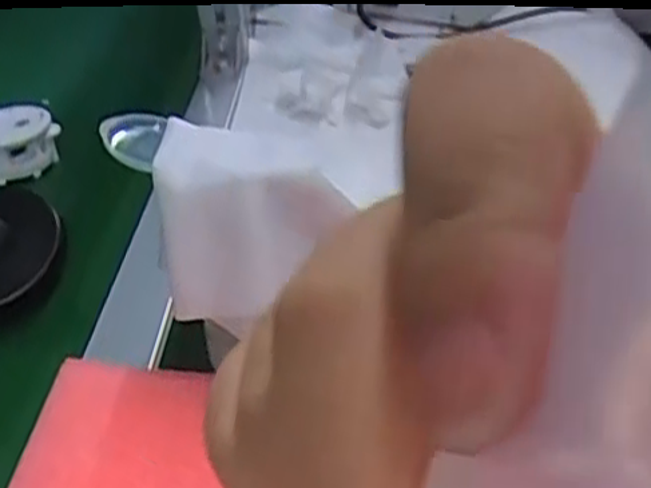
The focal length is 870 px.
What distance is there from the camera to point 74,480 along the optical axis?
37.2 centimetres

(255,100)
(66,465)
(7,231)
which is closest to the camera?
(66,465)

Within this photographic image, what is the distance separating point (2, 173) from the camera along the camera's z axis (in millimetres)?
629

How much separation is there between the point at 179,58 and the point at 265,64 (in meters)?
0.11

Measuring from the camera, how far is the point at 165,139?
0.40 m

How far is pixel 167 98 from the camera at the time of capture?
83.5 centimetres

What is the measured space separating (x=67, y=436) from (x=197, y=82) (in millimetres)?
472

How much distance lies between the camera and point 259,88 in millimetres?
727

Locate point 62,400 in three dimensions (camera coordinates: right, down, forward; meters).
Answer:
(-0.119, 0.071, 0.395)

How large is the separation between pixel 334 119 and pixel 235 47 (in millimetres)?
194

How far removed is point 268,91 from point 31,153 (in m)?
0.19

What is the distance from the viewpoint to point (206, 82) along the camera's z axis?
2.582 feet

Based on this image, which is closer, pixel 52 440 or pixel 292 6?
pixel 52 440

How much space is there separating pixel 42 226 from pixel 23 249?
17 millimetres

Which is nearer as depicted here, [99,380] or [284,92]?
[99,380]

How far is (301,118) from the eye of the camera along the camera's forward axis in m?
0.67

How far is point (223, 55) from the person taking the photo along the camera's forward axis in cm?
77.5

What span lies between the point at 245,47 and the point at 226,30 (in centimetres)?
2.2

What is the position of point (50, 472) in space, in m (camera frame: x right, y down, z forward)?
(-0.117, 0.097, 0.371)

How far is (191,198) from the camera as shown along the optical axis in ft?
1.20

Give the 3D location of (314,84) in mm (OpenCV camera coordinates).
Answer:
(-8, -120, 655)

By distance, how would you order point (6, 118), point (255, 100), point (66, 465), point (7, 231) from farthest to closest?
point (255, 100), point (6, 118), point (7, 231), point (66, 465)

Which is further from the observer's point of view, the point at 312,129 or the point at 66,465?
the point at 312,129
